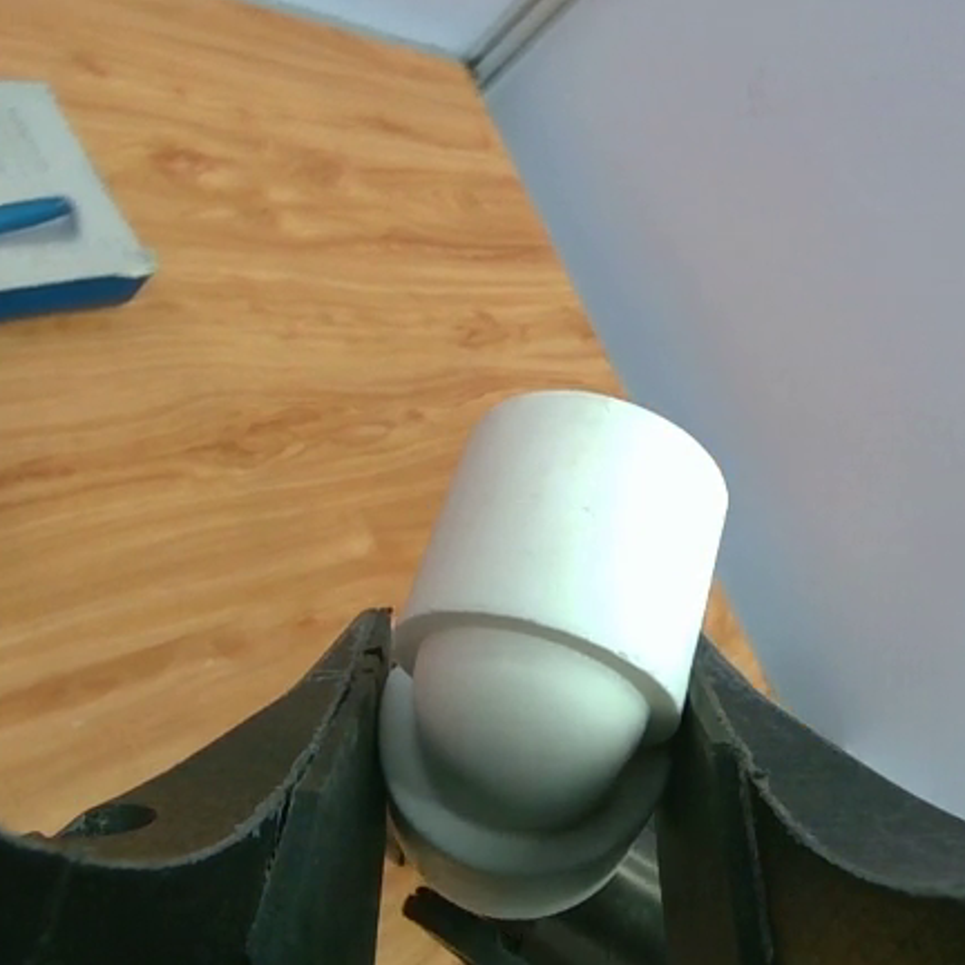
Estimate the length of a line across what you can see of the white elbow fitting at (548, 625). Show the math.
Actual size ≈ 6.0 cm
Edge pixels: (478, 909), (606, 397)
Apparent size = sqrt((606 - 478)^2 + (909 - 397)^2) = 528 px
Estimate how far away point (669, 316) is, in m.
0.88
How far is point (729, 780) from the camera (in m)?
0.09
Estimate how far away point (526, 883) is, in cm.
10.7
